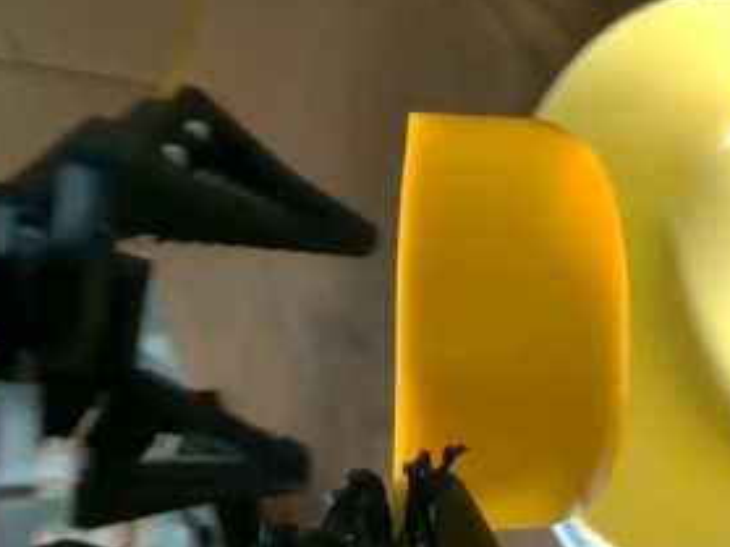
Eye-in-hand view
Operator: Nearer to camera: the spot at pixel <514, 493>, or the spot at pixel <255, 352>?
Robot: The spot at pixel <514, 493>
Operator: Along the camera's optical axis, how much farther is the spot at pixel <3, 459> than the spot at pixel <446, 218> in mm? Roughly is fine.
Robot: 77 mm
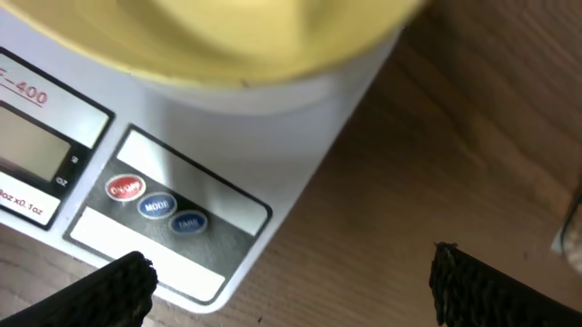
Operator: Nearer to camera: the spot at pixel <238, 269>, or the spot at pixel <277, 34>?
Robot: The spot at pixel <277, 34>
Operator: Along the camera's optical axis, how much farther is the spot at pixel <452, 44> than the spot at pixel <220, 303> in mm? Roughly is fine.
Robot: 27 mm
